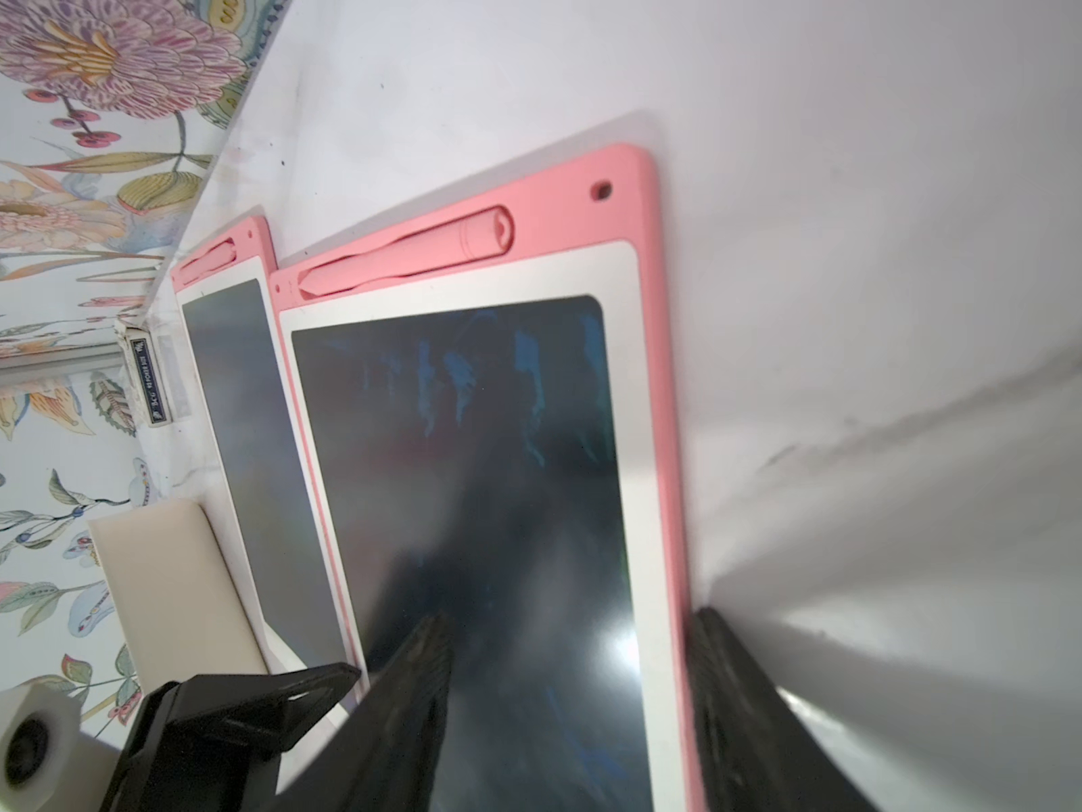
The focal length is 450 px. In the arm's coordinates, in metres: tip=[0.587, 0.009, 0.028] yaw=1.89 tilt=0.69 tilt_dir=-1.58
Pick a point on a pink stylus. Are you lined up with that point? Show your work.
Pink stylus: at (473, 238)
Going straight down, the gripper lands at: (608, 611)
Error right in the image: about -0.038 m
Error up in the image: about 0.079 m
Image right, in the arm's axes = (cos(yaw), sin(yaw)) = (cos(1.89), sin(1.89)) = (-0.314, 0.949)
Image up, in the arm's axes = (-sin(yaw), cos(yaw)) = (-0.949, -0.314)
Move = error right * image right + error up * image up = -0.038 * (-0.314, 0.949) + 0.079 * (-0.949, -0.314) = (-0.063, -0.061) m
Goal = tip + move = (0.587, 0.009) + (-0.063, -0.061) = (0.524, -0.052) m
Length of the move = sqrt((-0.063)^2 + (-0.061)^2) = 0.088 m
Lined up (within 0.02 m)? 0.088 >= 0.02, so no
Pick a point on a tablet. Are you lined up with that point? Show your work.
Tablet: at (221, 294)
Going straight down, the gripper lands at: (608, 611)
Error right in the image: about -0.261 m
Error up in the image: about 0.057 m
Image right, in the arm's axes = (cos(yaw), sin(yaw)) = (cos(1.89), sin(1.89)) = (-0.314, 0.949)
Image up, in the arm's axes = (-sin(yaw), cos(yaw)) = (-0.949, -0.314)
Move = error right * image right + error up * image up = -0.261 * (-0.314, 0.949) + 0.057 * (-0.949, -0.314) = (0.028, -0.266) m
Goal = tip + move = (0.587, 0.009) + (0.028, -0.266) = (0.615, -0.257) m
Length of the move = sqrt(0.028^2 + (-0.266)^2) = 0.267 m
Lined up (within 0.02 m)? 0.267 >= 0.02, so no
